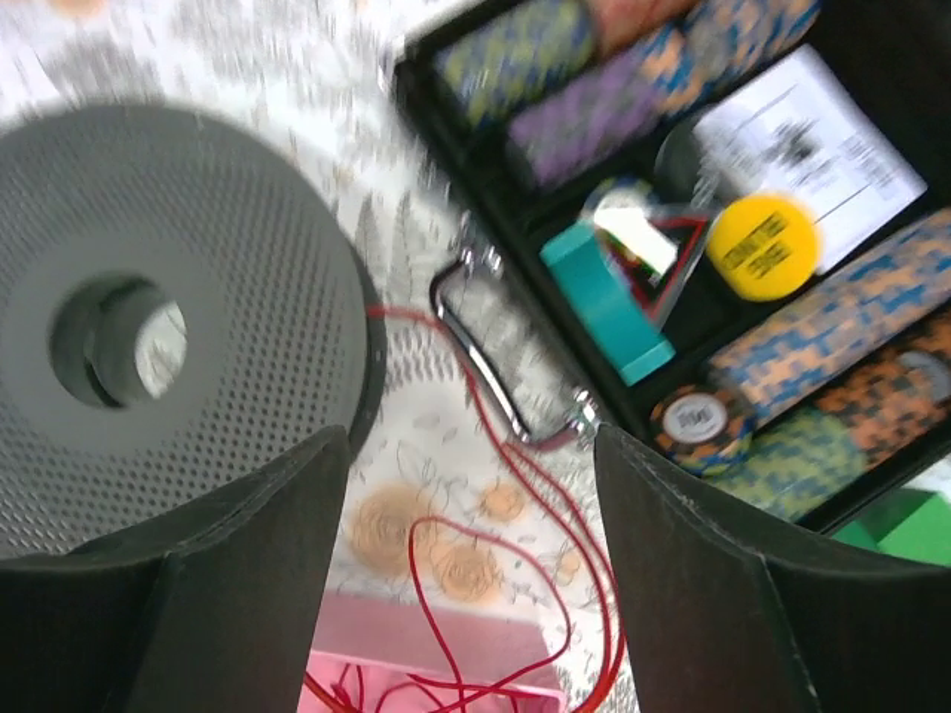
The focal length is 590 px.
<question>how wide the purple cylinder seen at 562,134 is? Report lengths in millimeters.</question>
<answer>36</answer>
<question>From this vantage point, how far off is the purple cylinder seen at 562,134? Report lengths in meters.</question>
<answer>0.261</answer>
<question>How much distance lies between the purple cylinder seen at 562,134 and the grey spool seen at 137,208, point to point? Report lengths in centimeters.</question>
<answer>18.2</answer>
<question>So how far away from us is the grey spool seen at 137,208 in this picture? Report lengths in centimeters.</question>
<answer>23.4</answer>
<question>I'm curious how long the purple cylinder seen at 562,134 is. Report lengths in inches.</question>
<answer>2.8</answer>
